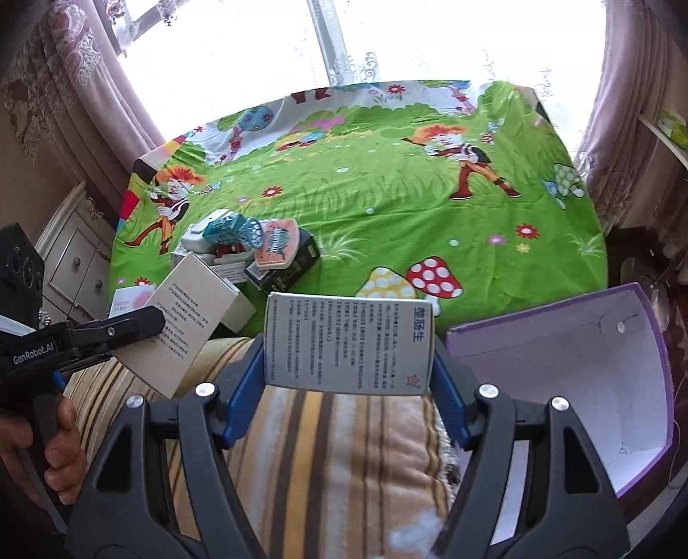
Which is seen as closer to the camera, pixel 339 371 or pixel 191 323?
pixel 339 371

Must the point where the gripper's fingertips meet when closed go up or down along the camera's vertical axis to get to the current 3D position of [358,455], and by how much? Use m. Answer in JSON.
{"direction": "down", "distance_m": 0.070}

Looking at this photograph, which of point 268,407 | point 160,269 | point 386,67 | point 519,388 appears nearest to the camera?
point 268,407

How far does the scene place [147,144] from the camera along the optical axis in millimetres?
561

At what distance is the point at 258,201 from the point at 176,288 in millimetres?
303

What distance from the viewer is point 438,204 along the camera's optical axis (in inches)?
13.21

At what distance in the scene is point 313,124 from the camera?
0.59 metres

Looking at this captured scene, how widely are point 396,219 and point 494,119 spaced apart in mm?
336

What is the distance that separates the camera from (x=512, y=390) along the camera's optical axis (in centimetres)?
22.5

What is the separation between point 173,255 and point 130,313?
229 mm

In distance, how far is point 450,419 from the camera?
0.07 metres

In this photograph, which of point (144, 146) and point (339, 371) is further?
point (144, 146)

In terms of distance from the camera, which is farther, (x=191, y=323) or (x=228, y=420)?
(x=191, y=323)

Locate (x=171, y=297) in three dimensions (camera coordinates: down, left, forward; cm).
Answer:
(2.1, 12.0, 15.0)

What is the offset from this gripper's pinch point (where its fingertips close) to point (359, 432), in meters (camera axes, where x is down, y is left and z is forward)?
(0.062, -0.005, 0.006)

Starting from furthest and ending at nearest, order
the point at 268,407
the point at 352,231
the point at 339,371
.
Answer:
the point at 352,231 → the point at 268,407 → the point at 339,371

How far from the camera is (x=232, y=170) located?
21.10 inches

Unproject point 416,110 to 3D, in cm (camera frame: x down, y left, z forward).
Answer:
(-37.0, -16.2, 53.2)

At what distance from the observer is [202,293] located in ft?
0.55

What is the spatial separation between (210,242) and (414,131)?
435 mm

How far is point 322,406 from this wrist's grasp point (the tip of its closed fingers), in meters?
0.06

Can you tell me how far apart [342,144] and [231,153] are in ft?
1.04

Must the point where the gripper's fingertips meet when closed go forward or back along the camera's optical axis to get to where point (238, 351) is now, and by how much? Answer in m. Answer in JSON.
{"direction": "forward", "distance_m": 0.079}

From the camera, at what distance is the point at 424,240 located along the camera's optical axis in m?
0.31

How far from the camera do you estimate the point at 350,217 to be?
354 mm

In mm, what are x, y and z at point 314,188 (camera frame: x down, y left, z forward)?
(-126, 54, 413)

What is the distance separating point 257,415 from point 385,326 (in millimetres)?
114
